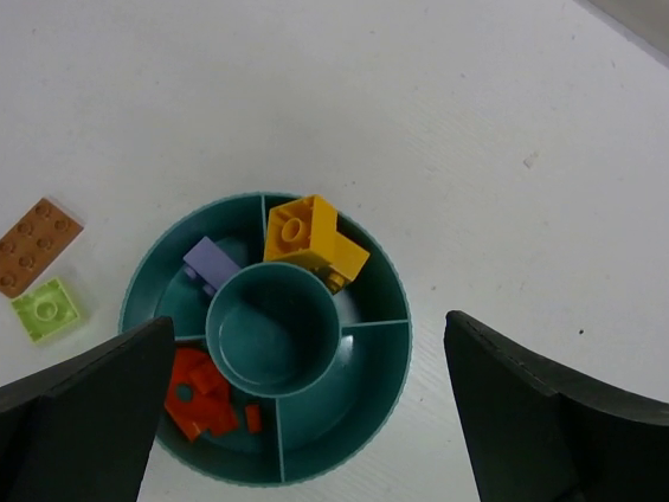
**What's the distance from my viewpoint to pixel <609, 429>? Reply in plain English.**
It's roughly 6.3 centimeters from the lens.

**Depth reading at pixel <302, 57>? Reply in plain English.**
38.3 centimeters or so.

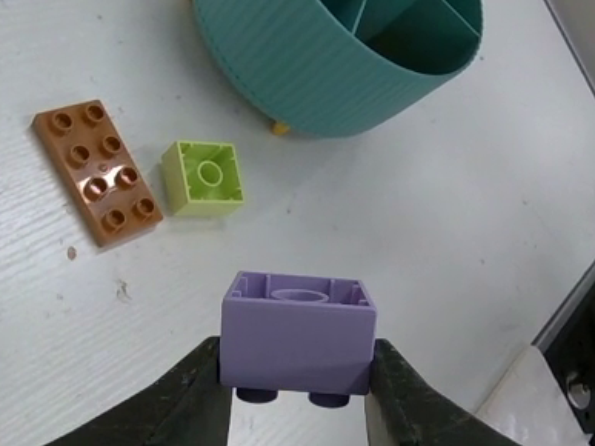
**What's the distance from my viewpoint to pixel <540, 114>? Reply in plain English.**
It's roughly 55.6 centimeters from the lens.

**Depth reading at pixel <303, 386>? Reply in plain English.**
12.5 centimeters or so.

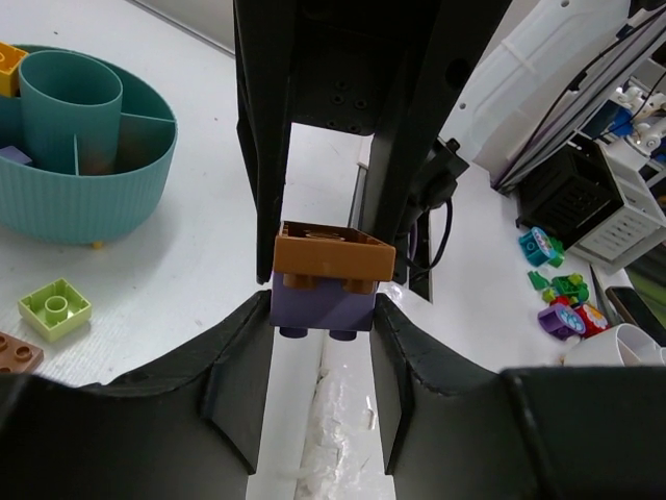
**What's the distance from my viewpoint to pixel <13, 322>? Reply in plain English.**
It's roughly 28.3 centimeters from the lens.

**Depth reading at pixel <547, 88>? Reply in plain English.**
68.3 centimeters or so.

